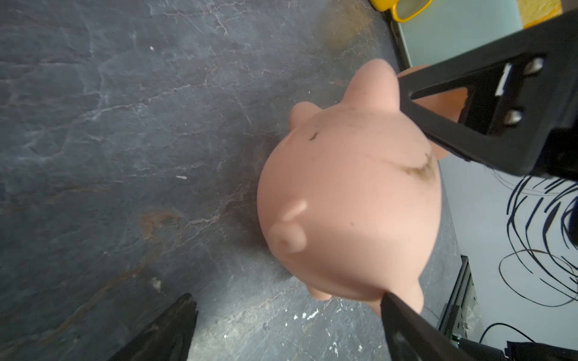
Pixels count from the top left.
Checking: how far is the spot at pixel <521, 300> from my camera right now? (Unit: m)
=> 0.495 metres.
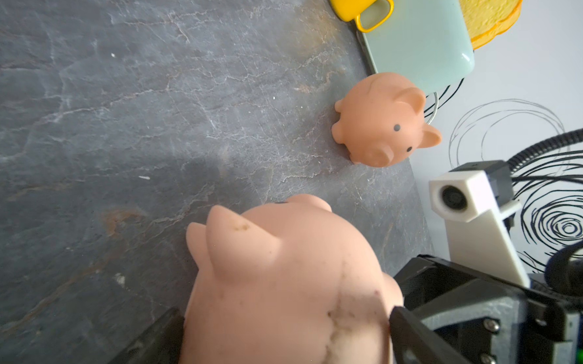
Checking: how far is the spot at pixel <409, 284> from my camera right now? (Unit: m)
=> 0.179 metres.
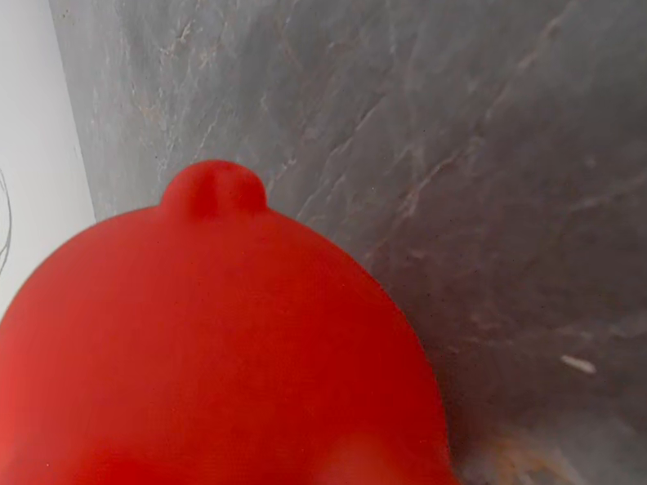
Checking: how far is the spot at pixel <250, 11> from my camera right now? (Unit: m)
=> 0.181 metres.
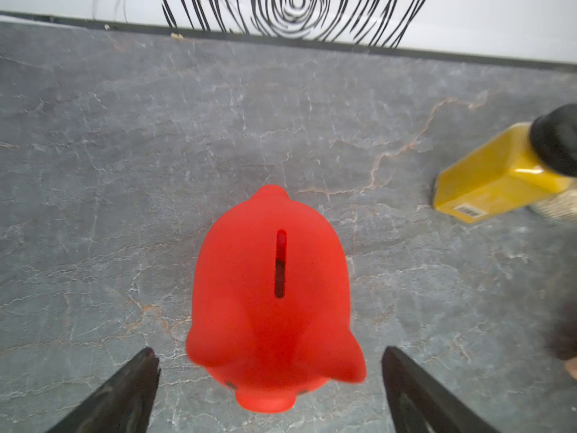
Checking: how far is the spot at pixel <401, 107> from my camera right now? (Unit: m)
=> 0.291 metres.
